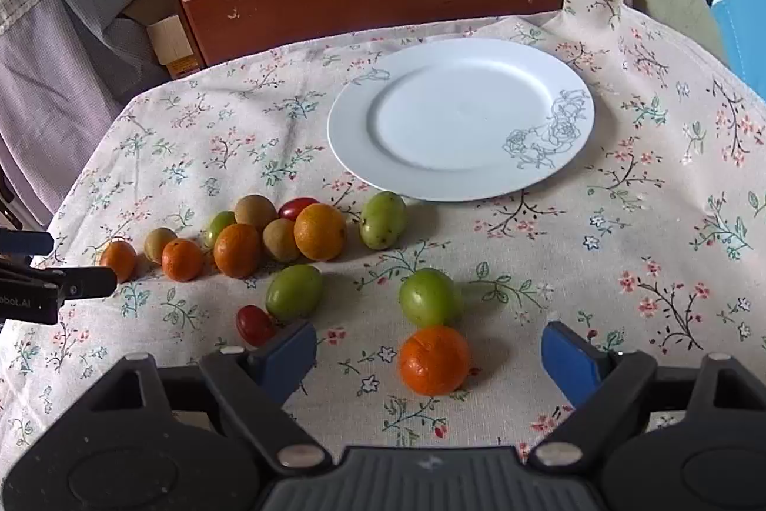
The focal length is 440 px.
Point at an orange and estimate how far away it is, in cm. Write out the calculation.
Position in the image: (433, 356)
Endpoints: (398, 360), (470, 360)
Apparent size = 470 - 398 = 72 px
Physical size ≈ 3.2 cm
Distance from the camera = focal length · physical size / apparent size = 440 · 3.2 / 72 = 19.6 cm
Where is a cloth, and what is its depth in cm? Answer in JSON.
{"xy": [694, 230], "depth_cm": 23.4}
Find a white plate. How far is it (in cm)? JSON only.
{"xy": [459, 119], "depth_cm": 32.9}
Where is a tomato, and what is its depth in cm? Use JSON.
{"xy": [253, 323], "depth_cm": 22.0}
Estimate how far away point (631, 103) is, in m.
0.319
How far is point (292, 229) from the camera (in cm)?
25.5
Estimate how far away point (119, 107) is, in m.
0.532
